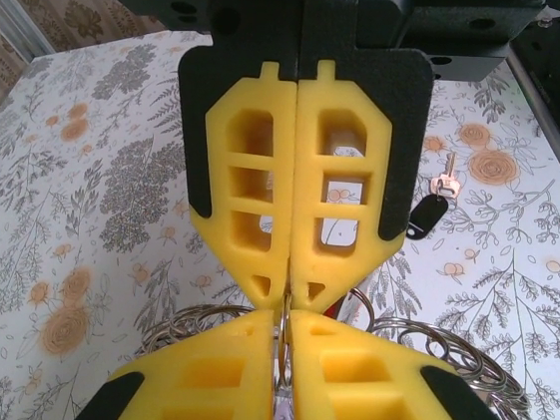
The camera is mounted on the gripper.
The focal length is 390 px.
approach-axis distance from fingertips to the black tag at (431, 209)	21.6 centimetres
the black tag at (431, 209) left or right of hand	Right
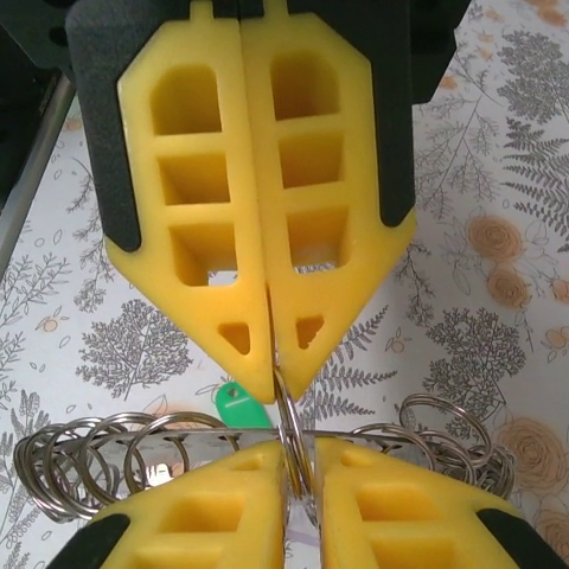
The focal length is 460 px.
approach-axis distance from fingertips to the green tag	12.4 centimetres
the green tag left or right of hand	Left
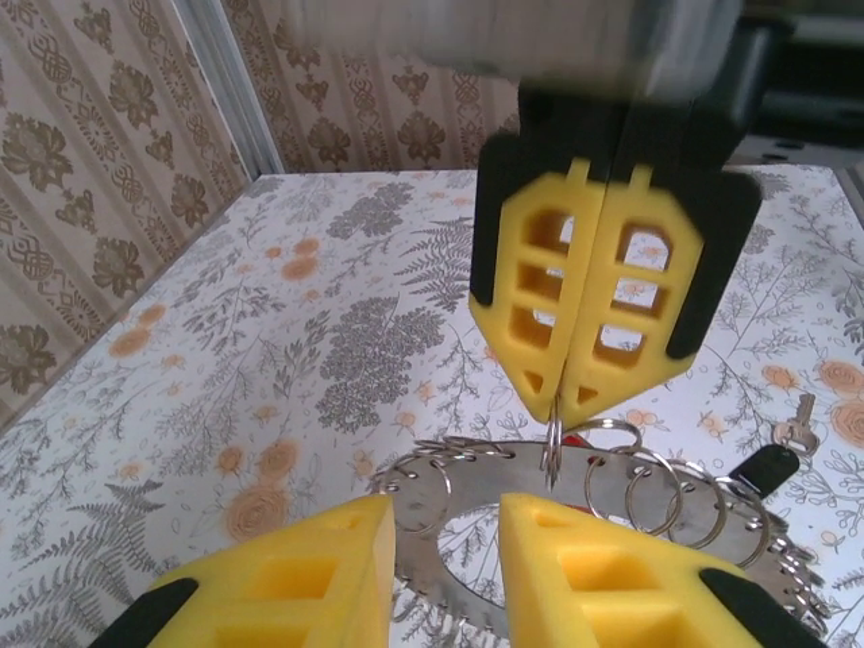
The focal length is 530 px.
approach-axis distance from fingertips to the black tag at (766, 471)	17.7 centimetres
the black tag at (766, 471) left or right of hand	Right
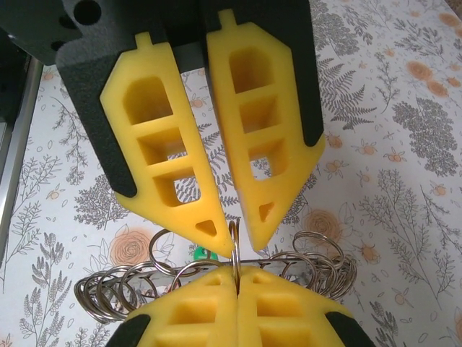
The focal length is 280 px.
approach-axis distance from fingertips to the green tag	14.2 centimetres
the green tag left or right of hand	Left
